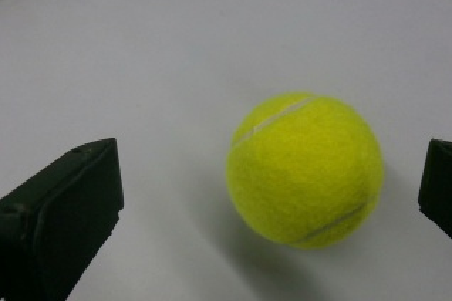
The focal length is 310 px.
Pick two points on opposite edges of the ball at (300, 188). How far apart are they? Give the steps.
Physical span: about 5.8 cm
Edge pixels: (289, 244), (321, 96)
Span in the image = sqrt((321 - 289)^2 + (244 - 96)^2) = 151 px
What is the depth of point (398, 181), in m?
0.170
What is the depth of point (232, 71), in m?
0.206
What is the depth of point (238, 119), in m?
0.189
